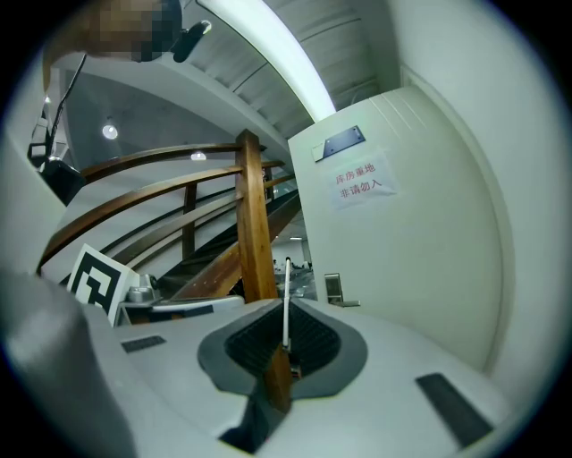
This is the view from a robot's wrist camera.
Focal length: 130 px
- How far would I have to move to get from the lock plate @ (334, 289) to the red-lettered paper sign @ (360, 182) in a straight line?
[1] 6 cm [2] 25 cm [3] 12 cm [4] 49 cm
- 4
- Which is the closer of the two, the key @ (286, 303) or the lock plate @ (334, 289)?
[1] the lock plate [2] the key
- 2
- The red-lettered paper sign @ (360, 182) is how far from the camera?
[1] 182 cm [2] 53 cm [3] 99 cm
- 2
- Which is at less depth: pixel (203, 227) or pixel (360, 190)?
[1] pixel (203, 227) [2] pixel (360, 190)
- 2
- Depth to pixel (361, 285), please.
[1] 50 cm [2] 79 cm
- 1
- what is distance of pixel (352, 264) to the camera
[1] 33 cm [2] 20 cm [3] 53 cm
- 3
- Find out if pixel (261, 315) is farther than 6 cm from the camera
[1] Yes [2] No
- 1
- does pixel (303, 163) sit closer to the lens than pixel (325, 266) does
[1] No [2] Yes
- 1
